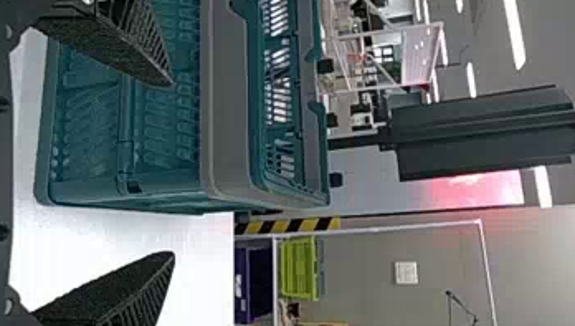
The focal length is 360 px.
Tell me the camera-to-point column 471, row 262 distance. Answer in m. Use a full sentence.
The z-distance from the camera to point column 471, row 262 is 2.0 m.
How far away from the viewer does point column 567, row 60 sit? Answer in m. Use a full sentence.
Point column 567, row 60 sits 3.0 m from the camera.
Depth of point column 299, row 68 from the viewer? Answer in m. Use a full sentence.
Looking through the camera, point column 299, row 68 is about 0.6 m away.
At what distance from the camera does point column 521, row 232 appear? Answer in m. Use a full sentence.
From the viewpoint of this photo, point column 521, row 232 is 1.9 m away.
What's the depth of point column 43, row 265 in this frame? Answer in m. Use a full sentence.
The camera sees point column 43, row 265 at a depth of 0.4 m.
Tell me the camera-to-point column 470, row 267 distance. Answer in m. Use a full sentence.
From the viewpoint of this photo, point column 470, row 267 is 2.0 m away.
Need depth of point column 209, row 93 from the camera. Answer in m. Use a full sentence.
Relative to the camera, point column 209, row 93 sits at a depth of 0.3 m.
